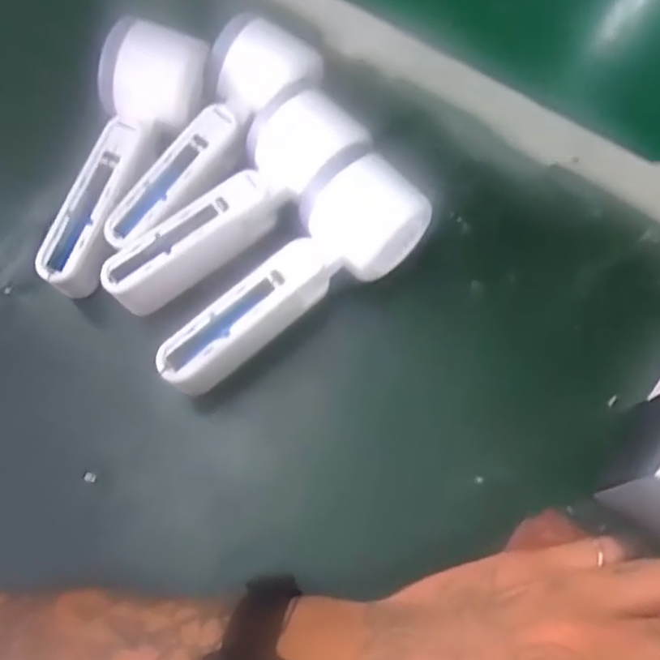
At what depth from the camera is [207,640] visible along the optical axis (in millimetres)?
243

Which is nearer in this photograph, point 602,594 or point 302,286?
point 602,594

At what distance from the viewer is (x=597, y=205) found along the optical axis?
37.0 cm

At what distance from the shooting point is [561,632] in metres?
0.221

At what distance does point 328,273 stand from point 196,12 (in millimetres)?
249

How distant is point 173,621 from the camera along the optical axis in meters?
0.251

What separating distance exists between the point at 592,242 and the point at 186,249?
0.232 meters

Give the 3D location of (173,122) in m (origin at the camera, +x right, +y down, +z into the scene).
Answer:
(-0.090, -0.119, 0.366)

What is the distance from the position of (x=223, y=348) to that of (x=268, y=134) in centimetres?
12.4

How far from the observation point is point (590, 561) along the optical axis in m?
0.253

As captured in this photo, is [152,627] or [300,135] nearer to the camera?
[152,627]

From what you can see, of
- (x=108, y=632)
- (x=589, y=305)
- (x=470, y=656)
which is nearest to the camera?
(x=470, y=656)

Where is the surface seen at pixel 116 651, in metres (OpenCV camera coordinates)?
(-0.081, 0.122, 0.241)

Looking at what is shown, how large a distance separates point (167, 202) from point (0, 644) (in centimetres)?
22.1

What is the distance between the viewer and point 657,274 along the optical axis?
1.200ft

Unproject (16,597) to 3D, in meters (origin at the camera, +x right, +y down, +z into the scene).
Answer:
(-0.132, 0.112, 0.266)

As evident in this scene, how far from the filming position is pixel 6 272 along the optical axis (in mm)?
371

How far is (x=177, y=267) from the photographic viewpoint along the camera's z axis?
1.145 ft

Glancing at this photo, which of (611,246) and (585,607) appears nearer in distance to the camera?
(585,607)

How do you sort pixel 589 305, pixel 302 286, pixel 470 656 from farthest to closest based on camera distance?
pixel 589 305, pixel 302 286, pixel 470 656

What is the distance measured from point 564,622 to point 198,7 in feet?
1.468

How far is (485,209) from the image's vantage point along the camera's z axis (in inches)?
15.01

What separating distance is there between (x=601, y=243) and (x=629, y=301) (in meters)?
0.037
